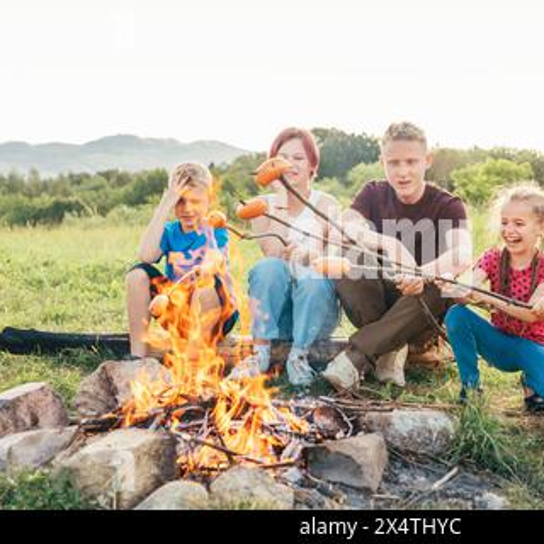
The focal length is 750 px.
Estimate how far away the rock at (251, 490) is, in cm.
283.0
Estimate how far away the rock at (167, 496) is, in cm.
276.0
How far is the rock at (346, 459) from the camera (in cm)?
310.4
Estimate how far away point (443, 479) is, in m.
3.156
